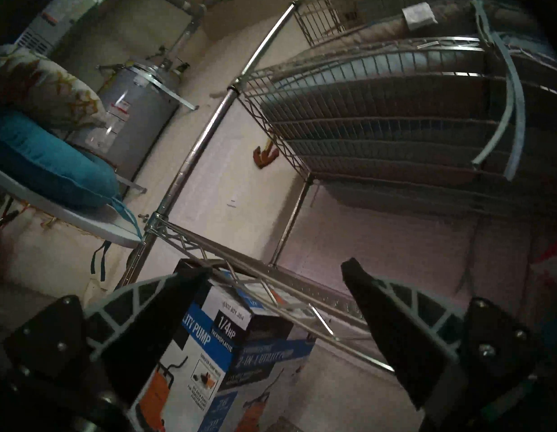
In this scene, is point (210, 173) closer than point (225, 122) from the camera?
Yes

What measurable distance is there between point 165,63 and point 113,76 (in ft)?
1.817

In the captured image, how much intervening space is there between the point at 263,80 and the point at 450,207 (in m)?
0.619

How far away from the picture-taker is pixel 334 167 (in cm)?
67.3

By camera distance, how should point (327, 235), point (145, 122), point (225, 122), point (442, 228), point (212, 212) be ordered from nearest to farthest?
point (442, 228)
point (327, 235)
point (212, 212)
point (225, 122)
point (145, 122)

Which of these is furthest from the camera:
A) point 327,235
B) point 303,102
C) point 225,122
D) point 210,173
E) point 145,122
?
point 145,122

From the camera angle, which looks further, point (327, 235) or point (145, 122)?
point (145, 122)

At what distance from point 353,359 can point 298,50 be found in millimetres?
1751

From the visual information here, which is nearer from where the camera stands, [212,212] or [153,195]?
[212,212]

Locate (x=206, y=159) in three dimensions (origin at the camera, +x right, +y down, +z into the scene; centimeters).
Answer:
(-49.2, -38.7, 146.6)

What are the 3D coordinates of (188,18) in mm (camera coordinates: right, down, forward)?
(-1077, -2386, 2188)

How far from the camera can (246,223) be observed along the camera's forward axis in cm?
100.0

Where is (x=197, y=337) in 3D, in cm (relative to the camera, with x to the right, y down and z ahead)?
(-11.4, 17.2, 29.2)

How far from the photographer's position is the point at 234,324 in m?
0.268

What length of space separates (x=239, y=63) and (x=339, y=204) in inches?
67.08

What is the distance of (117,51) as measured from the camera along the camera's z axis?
1.791 metres

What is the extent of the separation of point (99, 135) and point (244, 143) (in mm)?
1272

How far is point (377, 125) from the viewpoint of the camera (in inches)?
17.19

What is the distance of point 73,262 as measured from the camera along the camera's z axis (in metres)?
1.531

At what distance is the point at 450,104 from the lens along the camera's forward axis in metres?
0.312

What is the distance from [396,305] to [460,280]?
2.331 ft

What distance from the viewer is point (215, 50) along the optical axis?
7.581 feet

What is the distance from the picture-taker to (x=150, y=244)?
0.400m
